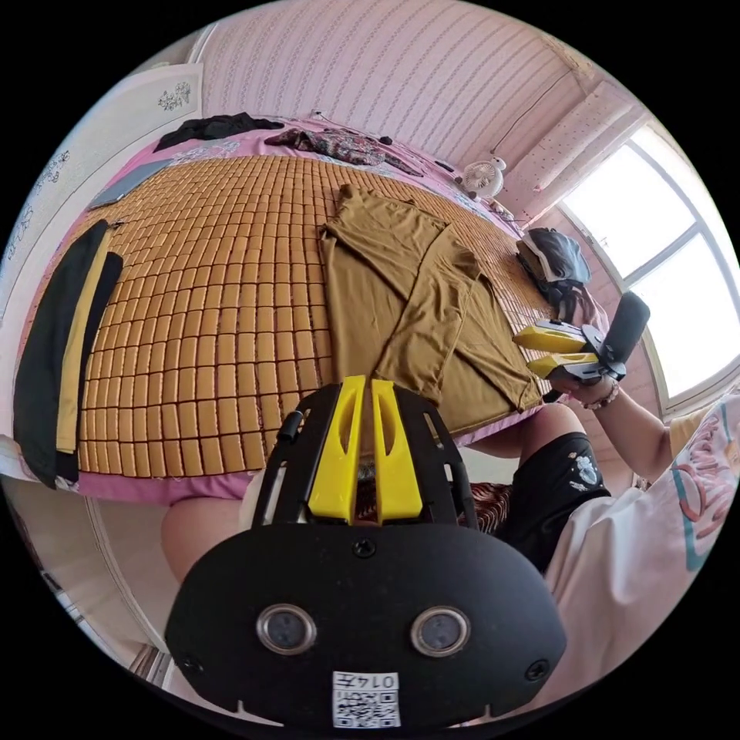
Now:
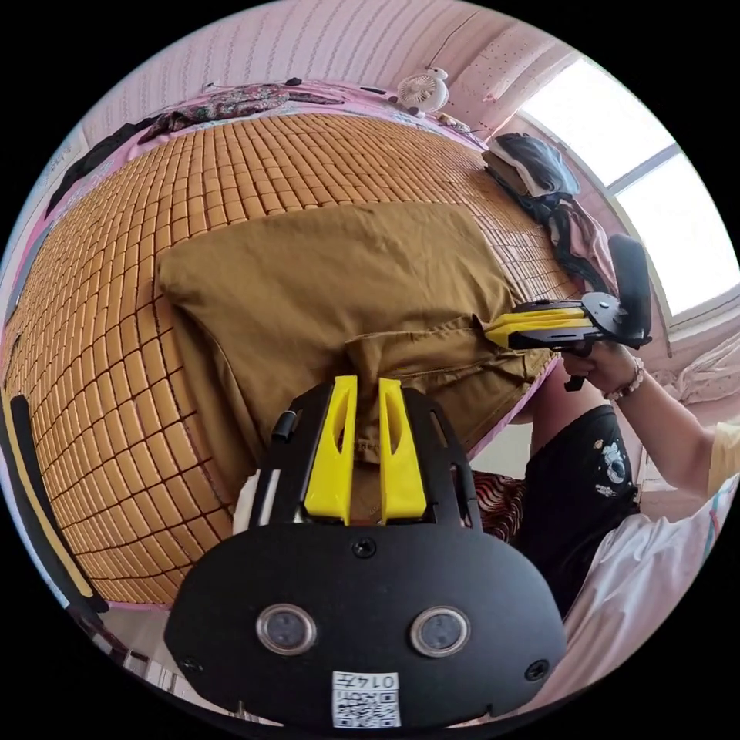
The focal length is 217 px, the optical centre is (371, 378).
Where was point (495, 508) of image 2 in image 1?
[486, 499]
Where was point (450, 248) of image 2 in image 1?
[478, 304]
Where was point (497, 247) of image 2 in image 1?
[510, 312]
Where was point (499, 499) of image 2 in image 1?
[489, 495]
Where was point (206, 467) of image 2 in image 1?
[319, 361]
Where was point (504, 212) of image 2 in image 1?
[522, 291]
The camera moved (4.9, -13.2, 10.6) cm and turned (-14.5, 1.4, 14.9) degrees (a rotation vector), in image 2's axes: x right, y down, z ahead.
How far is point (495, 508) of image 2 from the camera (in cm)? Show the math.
Same point in image 1: (486, 499)
Lens distortion: too large to triangulate
Estimated depth ~ 27.4 cm
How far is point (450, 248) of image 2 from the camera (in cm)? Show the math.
Same point in image 1: (478, 304)
Lens distortion: too large to triangulate
Estimated depth ~ 26.6 cm
